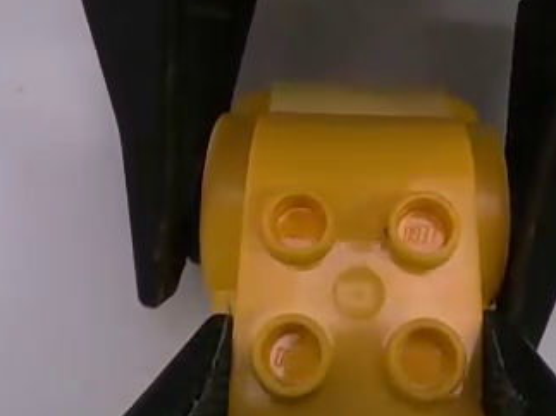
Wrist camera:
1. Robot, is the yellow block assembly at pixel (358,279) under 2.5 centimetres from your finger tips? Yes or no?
Yes.
